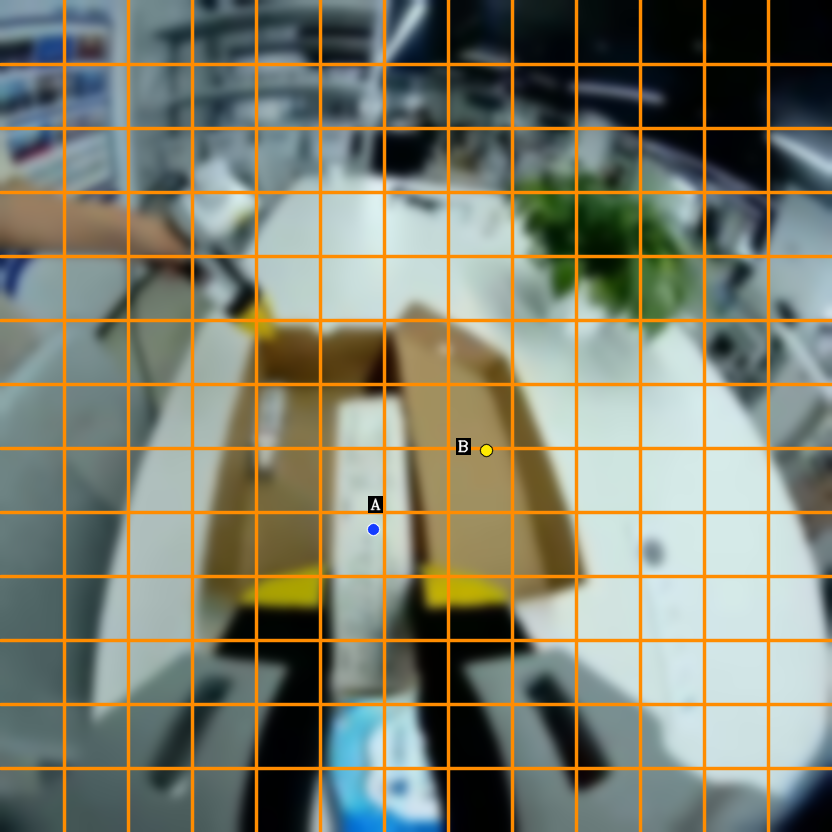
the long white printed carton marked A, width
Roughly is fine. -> 3 cm
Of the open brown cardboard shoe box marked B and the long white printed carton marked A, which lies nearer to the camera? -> the long white printed carton
